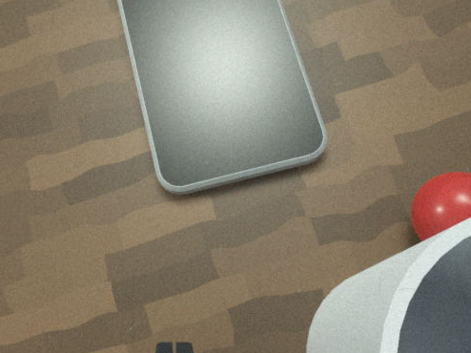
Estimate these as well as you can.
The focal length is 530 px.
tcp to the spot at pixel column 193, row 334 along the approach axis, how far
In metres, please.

0.075 m

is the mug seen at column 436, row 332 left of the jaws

no

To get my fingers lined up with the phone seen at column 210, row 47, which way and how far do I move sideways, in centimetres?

right: 1.7 cm

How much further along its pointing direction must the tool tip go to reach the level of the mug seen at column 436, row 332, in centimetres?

6.3 cm

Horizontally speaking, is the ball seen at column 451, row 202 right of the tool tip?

yes

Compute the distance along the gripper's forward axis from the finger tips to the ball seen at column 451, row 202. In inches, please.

2.4 in

